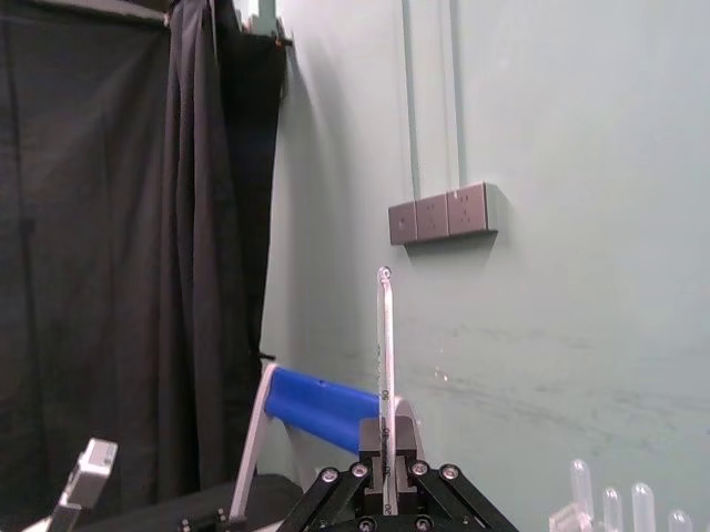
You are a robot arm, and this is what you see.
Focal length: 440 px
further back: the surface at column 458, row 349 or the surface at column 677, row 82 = surface at column 458, row 349
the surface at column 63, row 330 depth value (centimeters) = 113.0
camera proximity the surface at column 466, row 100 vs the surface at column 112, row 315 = surface at column 466, row 100
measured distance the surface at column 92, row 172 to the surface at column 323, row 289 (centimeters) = 70.6
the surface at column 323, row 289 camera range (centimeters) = 127.7
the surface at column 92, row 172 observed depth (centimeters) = 117.6
